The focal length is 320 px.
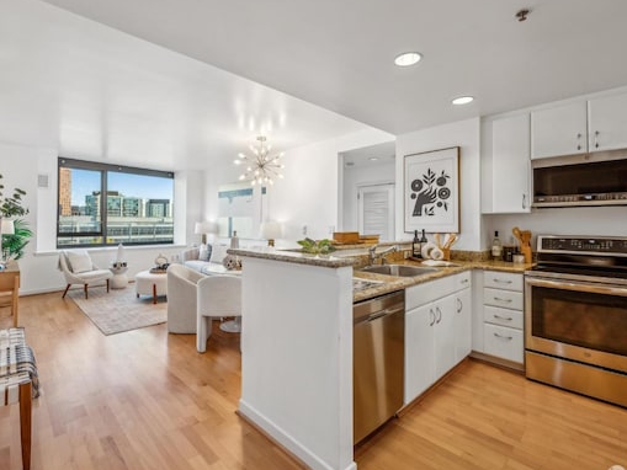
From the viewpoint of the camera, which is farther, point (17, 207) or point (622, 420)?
point (17, 207)

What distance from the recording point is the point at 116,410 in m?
2.19

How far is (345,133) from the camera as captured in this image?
4.78 m

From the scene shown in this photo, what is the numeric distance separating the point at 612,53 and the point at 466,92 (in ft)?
2.89

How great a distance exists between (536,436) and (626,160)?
2266mm

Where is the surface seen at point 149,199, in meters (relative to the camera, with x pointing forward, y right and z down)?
(7.60, -4.08, -0.88)

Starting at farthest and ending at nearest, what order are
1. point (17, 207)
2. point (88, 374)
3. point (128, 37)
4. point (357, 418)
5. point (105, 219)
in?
point (105, 219), point (17, 207), point (88, 374), point (128, 37), point (357, 418)

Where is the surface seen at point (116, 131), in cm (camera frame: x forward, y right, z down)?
(449, -294, -155)

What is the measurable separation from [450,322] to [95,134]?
543 cm

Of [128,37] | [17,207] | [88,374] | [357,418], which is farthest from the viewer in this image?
[17,207]

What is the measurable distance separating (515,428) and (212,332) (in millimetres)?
3052

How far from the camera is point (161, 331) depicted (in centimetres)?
379

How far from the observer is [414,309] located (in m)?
2.24

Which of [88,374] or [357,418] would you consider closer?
[357,418]

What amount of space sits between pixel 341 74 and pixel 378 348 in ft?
6.35

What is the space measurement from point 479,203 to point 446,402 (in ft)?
6.48

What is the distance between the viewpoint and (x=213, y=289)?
3.26 meters

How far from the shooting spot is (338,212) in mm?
5045

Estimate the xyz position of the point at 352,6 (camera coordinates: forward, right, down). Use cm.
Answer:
(163, 20, -119)

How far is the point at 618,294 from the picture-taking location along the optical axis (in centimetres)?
237

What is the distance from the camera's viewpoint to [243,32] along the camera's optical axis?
5.95 feet

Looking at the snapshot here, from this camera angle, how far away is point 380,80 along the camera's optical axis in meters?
2.47

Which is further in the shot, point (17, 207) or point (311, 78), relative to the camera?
point (17, 207)
